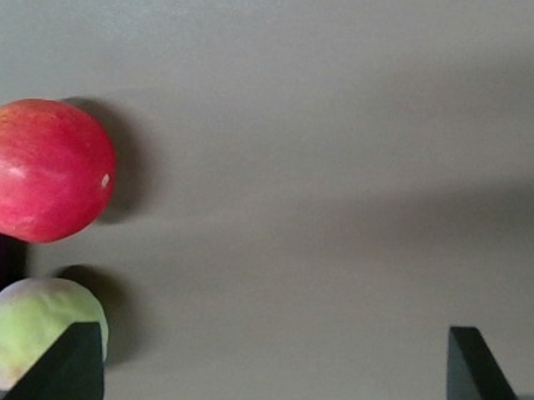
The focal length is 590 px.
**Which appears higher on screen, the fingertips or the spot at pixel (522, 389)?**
the fingertips

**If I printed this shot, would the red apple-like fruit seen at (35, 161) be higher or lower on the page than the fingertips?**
higher

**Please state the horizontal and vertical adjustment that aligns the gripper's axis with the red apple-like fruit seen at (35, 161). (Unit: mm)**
left by 130 mm, up by 26 mm

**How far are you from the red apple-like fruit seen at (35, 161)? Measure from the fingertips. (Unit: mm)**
roughly 190 mm

